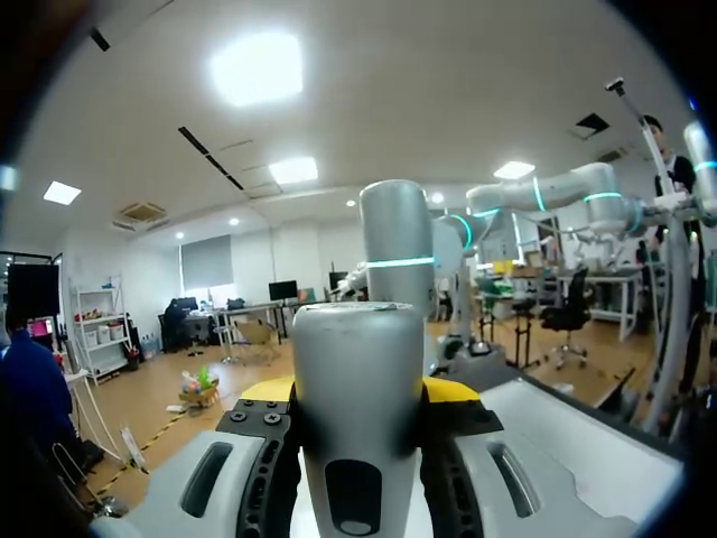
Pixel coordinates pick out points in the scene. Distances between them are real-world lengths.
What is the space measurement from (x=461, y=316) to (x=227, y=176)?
10.665 feet

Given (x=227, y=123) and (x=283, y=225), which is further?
(x=283, y=225)

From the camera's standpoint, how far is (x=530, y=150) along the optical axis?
247.0cm

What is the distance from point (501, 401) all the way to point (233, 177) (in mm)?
3432

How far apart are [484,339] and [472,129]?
2.586m

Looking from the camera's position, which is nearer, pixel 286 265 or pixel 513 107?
pixel 513 107

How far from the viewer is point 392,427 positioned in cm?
7.4

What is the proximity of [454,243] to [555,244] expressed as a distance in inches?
209.83

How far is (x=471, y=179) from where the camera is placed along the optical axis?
151.74 inches

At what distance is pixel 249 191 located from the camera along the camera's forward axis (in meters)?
3.184

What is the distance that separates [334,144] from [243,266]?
3.404 meters

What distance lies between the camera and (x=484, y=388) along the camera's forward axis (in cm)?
51.9

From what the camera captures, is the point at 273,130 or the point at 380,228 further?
the point at 273,130

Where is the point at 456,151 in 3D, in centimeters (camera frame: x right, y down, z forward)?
(126.9, -173.3, 276.9)

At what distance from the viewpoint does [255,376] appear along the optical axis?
2680mm

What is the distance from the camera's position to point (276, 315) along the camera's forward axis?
456.0cm

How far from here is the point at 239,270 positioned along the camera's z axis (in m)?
4.601

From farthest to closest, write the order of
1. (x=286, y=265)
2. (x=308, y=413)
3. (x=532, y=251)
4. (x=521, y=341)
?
(x=286, y=265), (x=532, y=251), (x=521, y=341), (x=308, y=413)

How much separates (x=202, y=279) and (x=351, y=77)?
481.0 centimetres

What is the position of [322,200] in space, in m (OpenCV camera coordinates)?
(-0.748, -1.372, 4.006)

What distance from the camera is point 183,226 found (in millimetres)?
3461

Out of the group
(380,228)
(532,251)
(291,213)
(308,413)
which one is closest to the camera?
(308,413)

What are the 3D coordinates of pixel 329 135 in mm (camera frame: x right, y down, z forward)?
(-371, -1535, 2210)
